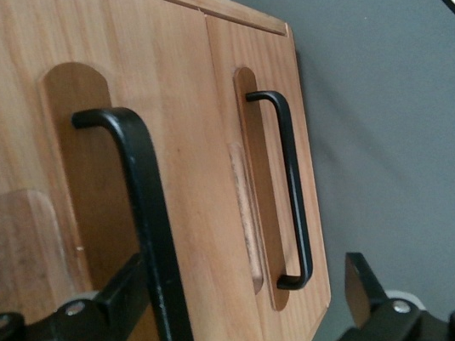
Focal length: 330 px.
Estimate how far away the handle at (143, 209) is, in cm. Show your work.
True span ~ 9.9 cm
Edge pixels: (103, 109), (190, 326)
Apparent span = sqrt((190 - 103)**2 + (326 - 109)**2) = 234 px
Depth = focal length * true span / apparent span = 330 * 9.9 / 234 = 14.0 cm
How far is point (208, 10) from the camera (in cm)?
24.5
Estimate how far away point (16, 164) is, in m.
0.12
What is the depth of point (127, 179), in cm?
12.6
